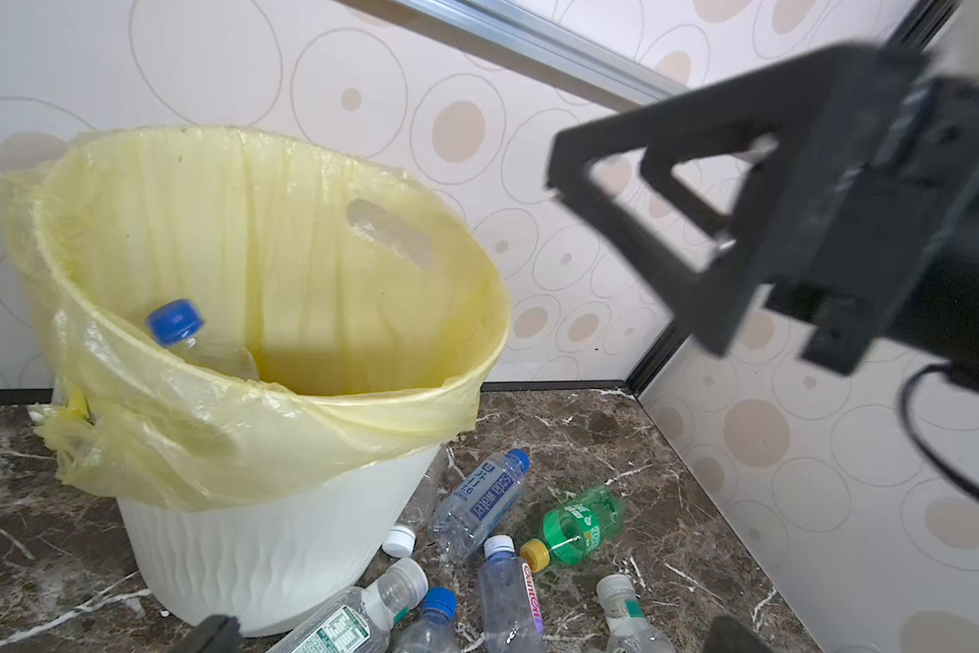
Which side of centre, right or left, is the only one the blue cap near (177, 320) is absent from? Right
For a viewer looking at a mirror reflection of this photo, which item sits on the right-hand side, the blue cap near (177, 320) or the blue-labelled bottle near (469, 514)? The blue cap
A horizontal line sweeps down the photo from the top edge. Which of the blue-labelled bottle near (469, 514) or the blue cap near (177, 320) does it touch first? The blue cap
